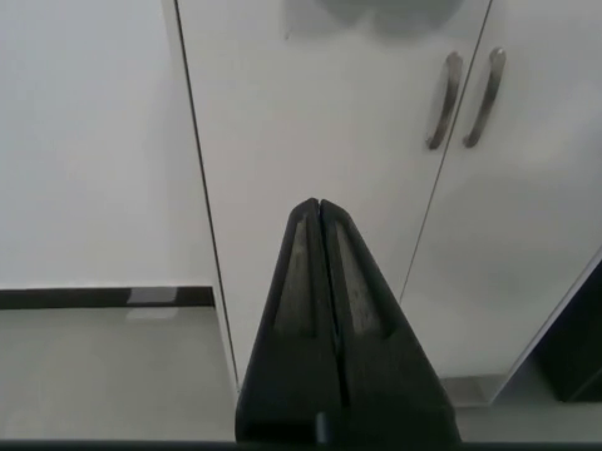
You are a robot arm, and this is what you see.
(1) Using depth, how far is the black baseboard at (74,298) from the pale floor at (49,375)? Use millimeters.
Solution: 134
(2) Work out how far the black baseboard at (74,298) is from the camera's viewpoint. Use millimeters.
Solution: 718
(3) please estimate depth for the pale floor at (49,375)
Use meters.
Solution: 0.644
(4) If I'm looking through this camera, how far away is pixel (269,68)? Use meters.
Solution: 0.277
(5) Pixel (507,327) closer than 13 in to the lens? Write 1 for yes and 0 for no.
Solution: 0
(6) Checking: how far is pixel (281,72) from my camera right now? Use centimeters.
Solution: 27.9
